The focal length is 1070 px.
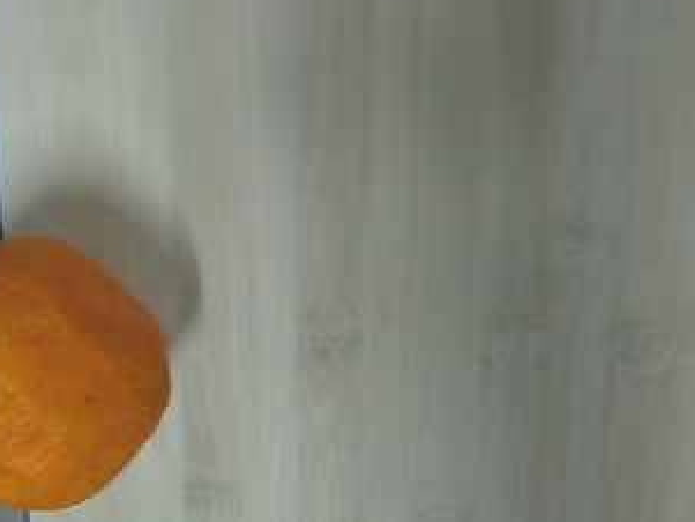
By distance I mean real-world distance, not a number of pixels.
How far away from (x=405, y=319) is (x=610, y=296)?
6.3 cm

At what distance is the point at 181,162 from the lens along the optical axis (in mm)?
322

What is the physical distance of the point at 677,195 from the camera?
0.329 m

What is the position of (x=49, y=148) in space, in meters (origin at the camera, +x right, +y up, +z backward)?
(-0.091, 0.034, -0.320)

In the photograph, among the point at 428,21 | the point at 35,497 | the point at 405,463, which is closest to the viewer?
the point at 35,497

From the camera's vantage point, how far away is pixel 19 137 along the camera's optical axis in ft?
1.044

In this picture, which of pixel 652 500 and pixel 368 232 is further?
pixel 652 500

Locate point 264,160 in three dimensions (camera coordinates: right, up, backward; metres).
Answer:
(-0.025, 0.030, -0.322)

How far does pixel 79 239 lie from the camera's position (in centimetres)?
32.9

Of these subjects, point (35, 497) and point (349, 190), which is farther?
point (349, 190)

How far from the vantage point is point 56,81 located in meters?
0.313

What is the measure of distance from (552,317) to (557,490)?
60 mm

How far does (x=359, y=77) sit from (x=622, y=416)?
137 mm

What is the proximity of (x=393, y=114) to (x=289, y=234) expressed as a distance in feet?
0.159

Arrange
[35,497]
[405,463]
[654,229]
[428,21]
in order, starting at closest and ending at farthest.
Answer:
[35,497], [428,21], [654,229], [405,463]

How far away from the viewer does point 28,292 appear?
0.910 feet

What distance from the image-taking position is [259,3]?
308 millimetres

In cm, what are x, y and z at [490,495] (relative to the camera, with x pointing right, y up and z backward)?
(4.6, -7.6, -35.9)

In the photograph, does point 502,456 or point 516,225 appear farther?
point 502,456

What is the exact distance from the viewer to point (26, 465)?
0.278 metres

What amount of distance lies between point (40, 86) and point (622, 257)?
7.22 inches

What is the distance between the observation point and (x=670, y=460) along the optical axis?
357mm
